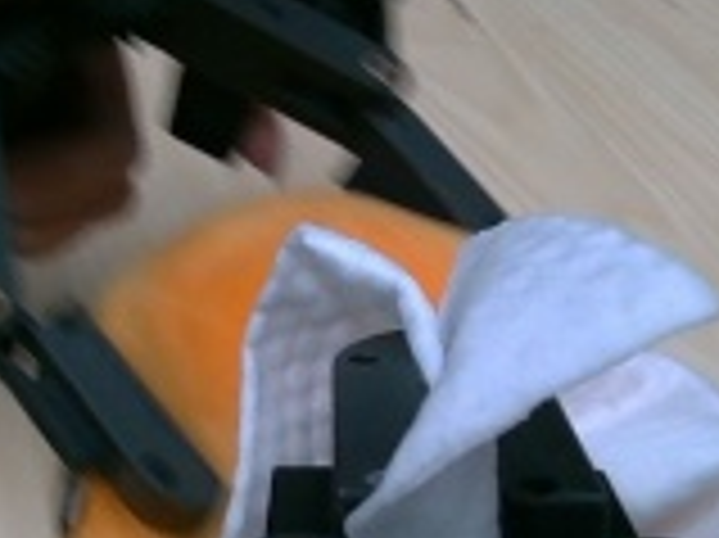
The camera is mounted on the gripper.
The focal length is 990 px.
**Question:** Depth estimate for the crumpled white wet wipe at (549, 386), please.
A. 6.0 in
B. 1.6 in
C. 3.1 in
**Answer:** C

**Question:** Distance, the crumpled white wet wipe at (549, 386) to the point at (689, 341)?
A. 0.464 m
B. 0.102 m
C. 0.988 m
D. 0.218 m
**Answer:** D

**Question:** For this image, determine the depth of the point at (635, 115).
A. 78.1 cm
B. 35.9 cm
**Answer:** B

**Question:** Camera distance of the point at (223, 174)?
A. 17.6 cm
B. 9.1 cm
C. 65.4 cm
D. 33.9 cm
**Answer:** D

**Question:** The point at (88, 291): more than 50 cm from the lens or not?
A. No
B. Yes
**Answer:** A

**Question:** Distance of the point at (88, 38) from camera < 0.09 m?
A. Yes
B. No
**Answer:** B

